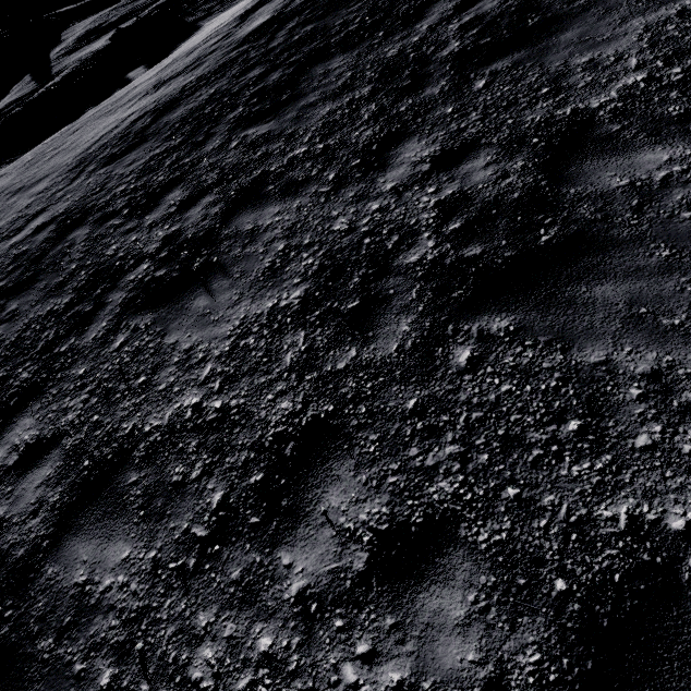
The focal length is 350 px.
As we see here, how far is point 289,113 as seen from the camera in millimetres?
6179

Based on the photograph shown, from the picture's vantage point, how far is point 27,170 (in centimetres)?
1130

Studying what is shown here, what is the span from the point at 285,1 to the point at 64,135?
912 centimetres

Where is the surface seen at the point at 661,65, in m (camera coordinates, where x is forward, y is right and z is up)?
(3.75, 3.40, 3.01)

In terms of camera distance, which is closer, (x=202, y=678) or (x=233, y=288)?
(x=202, y=678)

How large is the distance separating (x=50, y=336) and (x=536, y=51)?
7.79m

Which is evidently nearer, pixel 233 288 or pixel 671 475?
pixel 671 475

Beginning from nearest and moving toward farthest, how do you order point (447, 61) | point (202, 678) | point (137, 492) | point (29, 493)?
1. point (202, 678)
2. point (137, 492)
3. point (29, 493)
4. point (447, 61)

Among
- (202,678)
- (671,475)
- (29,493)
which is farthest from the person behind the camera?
(29,493)

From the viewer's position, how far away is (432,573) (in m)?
2.19

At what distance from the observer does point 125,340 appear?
14.5 feet

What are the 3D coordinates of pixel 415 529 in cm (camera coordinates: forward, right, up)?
(234, 47, -123)

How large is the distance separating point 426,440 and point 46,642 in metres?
3.35

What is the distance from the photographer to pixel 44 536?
3.25 meters

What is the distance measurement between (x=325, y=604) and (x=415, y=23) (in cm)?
861

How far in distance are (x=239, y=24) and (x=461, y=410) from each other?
14.4 meters

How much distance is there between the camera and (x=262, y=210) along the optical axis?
4.89 m

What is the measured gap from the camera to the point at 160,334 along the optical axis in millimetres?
4250

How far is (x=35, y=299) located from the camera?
5.81 meters

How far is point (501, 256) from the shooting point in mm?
3201

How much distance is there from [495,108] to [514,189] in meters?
1.56

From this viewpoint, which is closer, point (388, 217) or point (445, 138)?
point (388, 217)

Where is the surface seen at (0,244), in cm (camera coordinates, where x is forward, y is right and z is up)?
(770, -762, 223)
